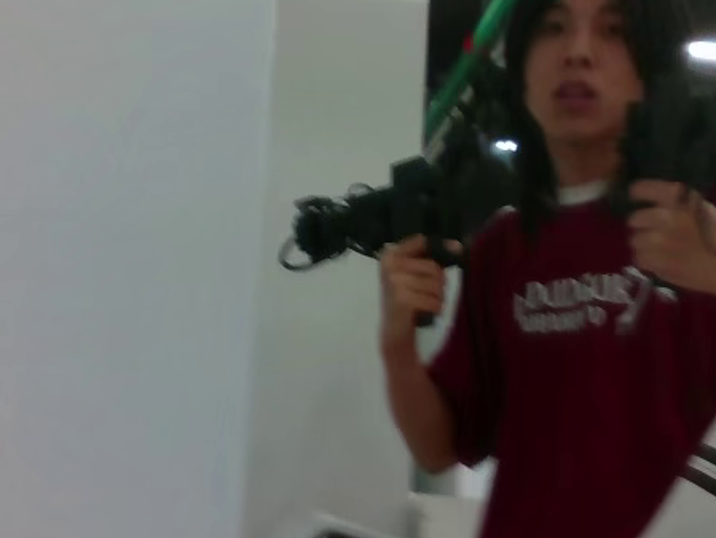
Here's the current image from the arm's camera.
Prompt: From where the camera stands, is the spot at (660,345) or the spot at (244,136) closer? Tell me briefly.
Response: The spot at (244,136), I think.

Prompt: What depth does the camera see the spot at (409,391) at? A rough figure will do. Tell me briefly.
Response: Maybe 46 in.

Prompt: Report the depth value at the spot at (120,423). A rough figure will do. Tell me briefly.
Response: 29 in from the camera.

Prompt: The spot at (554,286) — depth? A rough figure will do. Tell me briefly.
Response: The depth is 45 in.

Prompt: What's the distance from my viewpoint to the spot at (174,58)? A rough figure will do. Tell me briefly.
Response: Approximately 32 in.

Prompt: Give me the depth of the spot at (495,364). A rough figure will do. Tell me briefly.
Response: Around 48 in.

